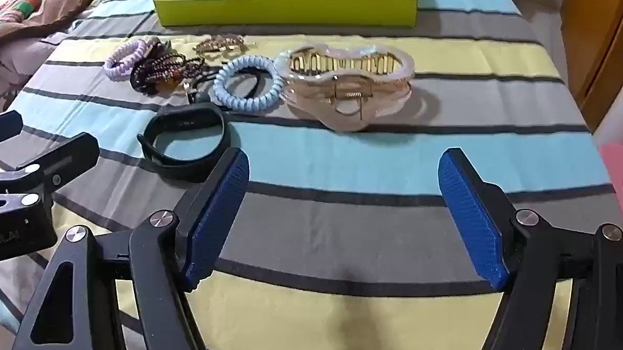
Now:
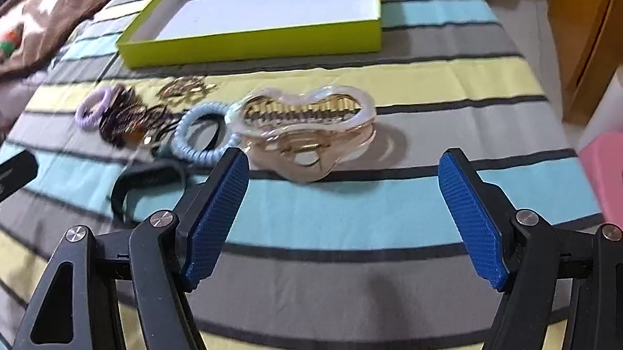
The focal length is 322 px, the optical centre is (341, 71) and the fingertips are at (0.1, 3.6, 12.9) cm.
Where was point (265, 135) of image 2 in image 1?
[312, 79]
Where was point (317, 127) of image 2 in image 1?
[364, 74]
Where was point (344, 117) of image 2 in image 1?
[386, 72]
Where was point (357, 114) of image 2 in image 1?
[398, 70]
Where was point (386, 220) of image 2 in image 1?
[419, 169]
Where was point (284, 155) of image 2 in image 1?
[328, 102]
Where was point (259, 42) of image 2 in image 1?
[299, 8]
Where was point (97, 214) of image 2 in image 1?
[123, 156]
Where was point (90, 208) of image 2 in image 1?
[115, 150]
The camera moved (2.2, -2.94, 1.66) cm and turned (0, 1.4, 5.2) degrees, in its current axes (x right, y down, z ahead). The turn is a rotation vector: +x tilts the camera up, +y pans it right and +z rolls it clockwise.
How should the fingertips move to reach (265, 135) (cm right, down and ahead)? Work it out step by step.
In image 1: (312, 79)
Lens distortion: small
Without the rotation = (312, 79) rotated by (0, -1.4, -5.2) degrees = (305, 82)
Parallax in y = 82 - 135 = -53 px
Pixels from centre = 82 - 71 = 11 px
Depth = (focal length * move down - pixels from centre * move ahead) / parallax = (322 * (-2.94) - 11 * 1.66) / (-53) = (-946.68 - 18.26) / (-53) = -964.94 / (-53) = 18.2 cm
Right of the camera = (x - centre x) * depth / focal length = (265 - 341) * 18.2 / 322 = -4.3 cm
Down from the camera = (y - centre y) * depth / focal length = (135 - 71) * 18.2 / 322 = 3.6 cm
From the fingertips = (right, down, depth) - fingertips = (-4.3, 3.6, 18.2) - (0.1, 3.6, 12.9) = (-4.4, 0.0, 5.3) cm
Would the fingertips close on that exact spot? no
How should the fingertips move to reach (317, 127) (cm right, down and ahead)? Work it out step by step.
In image 1: (364, 74)
Lens distortion: small
Without the rotation = (364, 74) rotated by (0, -1.4, -5.2) degrees = (356, 72)
Parallax in y = 72 - 127 = -55 px
Pixels from centre = 72 - 71 = 1 px
Depth = (focal length * move down - pixels from centre * move ahead) / parallax = (322 * (-2.94) - 1 * 1.66) / (-55) = (-946.68 - 1.66) / (-55) = -948.34 / (-55) = 17.2 cm
Right of the camera = (x - centre x) * depth / focal length = (317 - 341) * 17.2 / 322 = -1.3 cm
Down from the camera = (y - centre y) * depth / focal length = (127 - 71) * 17.2 / 322 = 3.0 cm
From the fingertips = (right, down, depth) - fingertips = (-1.3, 3.0, 17.2) - (0.1, 3.6, 12.9) = (-1.4, -0.6, 4.3) cm
Would the fingertips close on that exact spot? no
